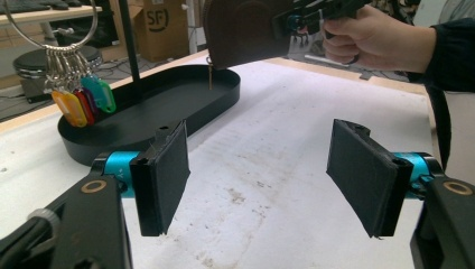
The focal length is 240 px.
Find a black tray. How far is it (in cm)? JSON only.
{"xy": [174, 98], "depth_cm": 42.3}
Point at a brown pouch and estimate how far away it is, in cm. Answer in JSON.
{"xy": [243, 42], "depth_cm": 27.4}
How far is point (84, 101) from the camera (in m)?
0.304
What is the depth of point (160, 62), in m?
2.473
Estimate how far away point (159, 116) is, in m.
0.369
